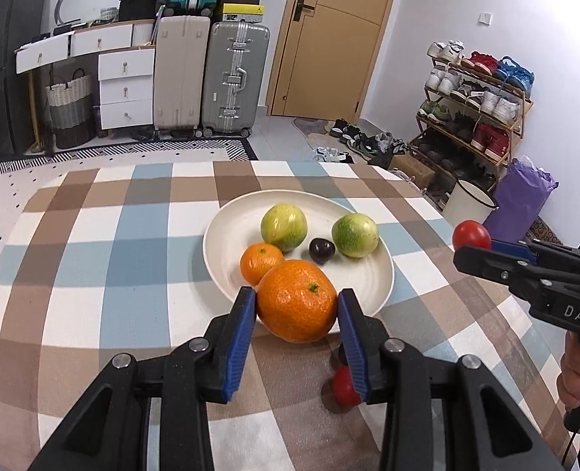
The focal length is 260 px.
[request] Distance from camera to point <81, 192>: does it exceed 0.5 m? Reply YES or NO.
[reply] NO
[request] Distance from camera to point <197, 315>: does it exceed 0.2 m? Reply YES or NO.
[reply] YES
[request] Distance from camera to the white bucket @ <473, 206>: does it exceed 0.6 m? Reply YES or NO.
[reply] YES
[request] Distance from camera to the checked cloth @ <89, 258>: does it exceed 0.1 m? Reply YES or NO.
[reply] YES
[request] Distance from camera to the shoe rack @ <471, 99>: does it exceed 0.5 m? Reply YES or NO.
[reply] YES
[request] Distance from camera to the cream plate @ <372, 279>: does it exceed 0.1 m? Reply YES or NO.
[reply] YES
